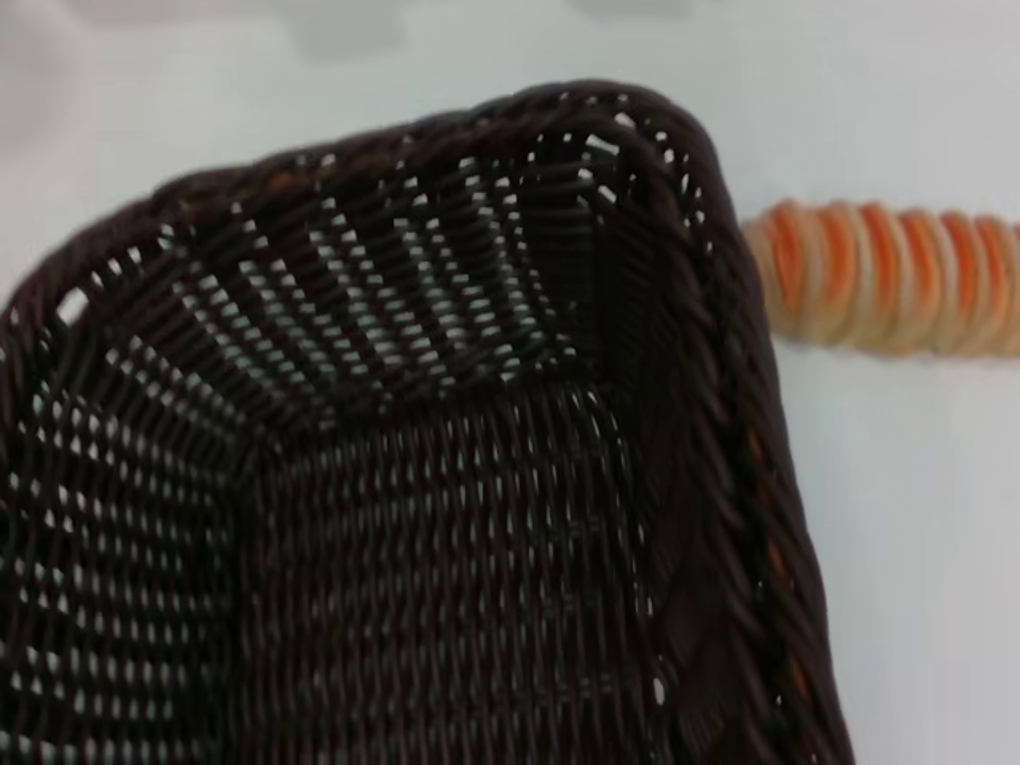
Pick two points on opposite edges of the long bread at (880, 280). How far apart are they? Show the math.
Real size ≈ 6.2 cm
Endpoints: (879, 354), (883, 204)
Apparent size = √((883 − 879)² + (354 − 204)²) = 150 px
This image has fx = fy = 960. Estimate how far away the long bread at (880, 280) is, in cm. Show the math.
Depth = focal length × real size ÷ apparent size = 960 × 6.2 ÷ 150 = 39.7 cm
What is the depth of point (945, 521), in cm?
37.9
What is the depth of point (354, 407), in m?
0.390
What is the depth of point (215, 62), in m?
0.415
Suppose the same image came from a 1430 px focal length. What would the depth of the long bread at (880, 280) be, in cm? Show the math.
Depth = focal length × real size ÷ apparent size = 1430 × 6.2 ÷ 150 = 59.1 cm
